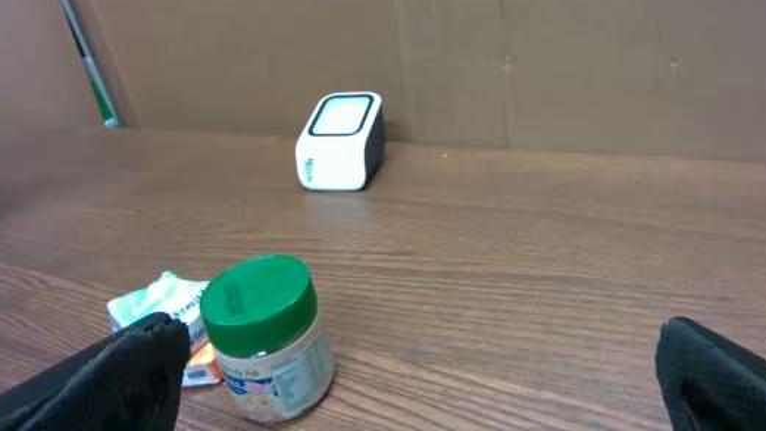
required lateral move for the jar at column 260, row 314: Left.
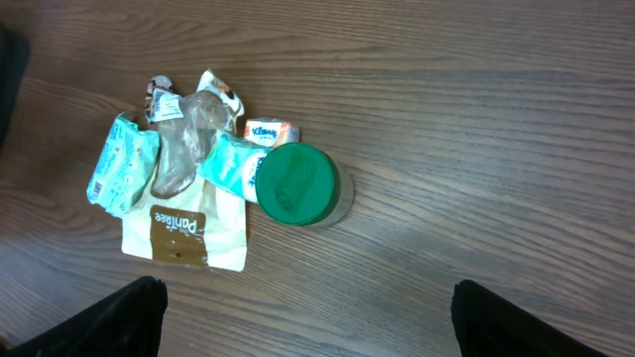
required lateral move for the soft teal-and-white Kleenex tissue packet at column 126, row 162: Left.
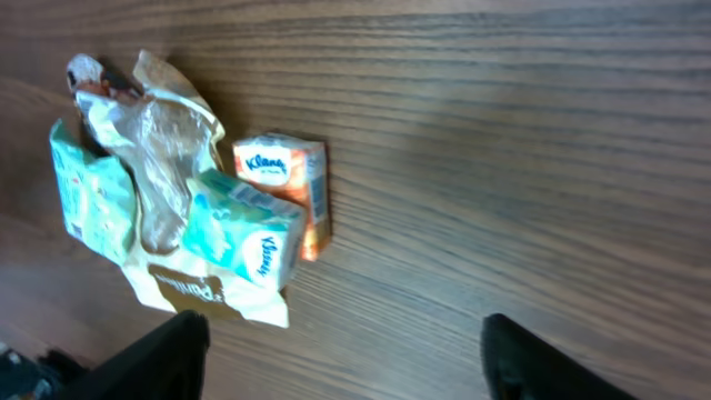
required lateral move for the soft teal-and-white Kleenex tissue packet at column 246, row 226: Left.
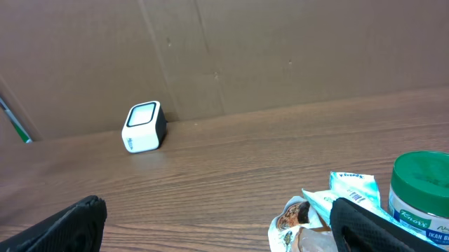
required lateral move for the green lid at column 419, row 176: Right.
